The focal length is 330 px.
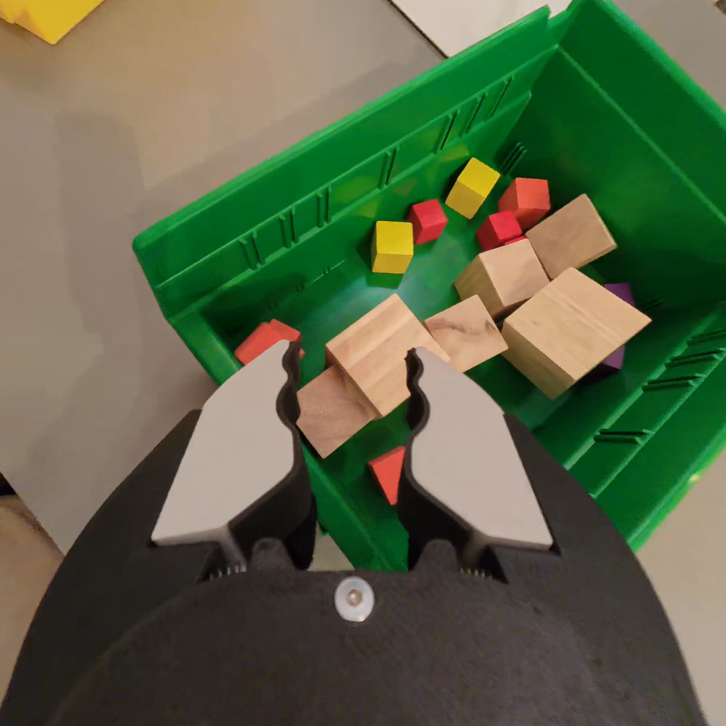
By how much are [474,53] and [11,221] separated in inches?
11.99

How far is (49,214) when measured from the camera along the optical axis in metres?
0.23

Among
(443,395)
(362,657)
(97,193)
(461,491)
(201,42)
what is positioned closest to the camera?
(362,657)

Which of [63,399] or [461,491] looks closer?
[461,491]

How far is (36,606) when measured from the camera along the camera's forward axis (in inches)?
7.34

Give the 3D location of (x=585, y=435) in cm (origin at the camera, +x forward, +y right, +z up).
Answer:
(19.0, 12.7, -4.2)

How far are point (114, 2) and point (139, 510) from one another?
1.354 feet

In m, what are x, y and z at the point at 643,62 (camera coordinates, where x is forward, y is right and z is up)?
(0.193, 0.155, 0.166)

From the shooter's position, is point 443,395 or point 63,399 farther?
point 63,399

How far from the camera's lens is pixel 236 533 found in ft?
0.20

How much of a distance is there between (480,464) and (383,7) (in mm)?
416

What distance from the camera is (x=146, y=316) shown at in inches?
8.62

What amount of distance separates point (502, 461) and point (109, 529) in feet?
0.27

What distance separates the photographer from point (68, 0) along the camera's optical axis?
0.24 meters

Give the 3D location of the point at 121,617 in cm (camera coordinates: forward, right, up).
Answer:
(4.8, -3.7, -3.9)

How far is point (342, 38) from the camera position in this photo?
295mm

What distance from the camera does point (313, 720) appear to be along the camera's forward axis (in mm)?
37

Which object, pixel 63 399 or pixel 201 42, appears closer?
pixel 63 399

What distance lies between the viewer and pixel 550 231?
0.771ft

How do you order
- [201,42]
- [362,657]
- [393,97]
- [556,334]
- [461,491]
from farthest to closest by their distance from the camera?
1. [201,42]
2. [556,334]
3. [393,97]
4. [461,491]
5. [362,657]

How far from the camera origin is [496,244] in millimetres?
249

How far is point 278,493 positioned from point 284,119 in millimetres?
303

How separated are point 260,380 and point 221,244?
0.288 ft
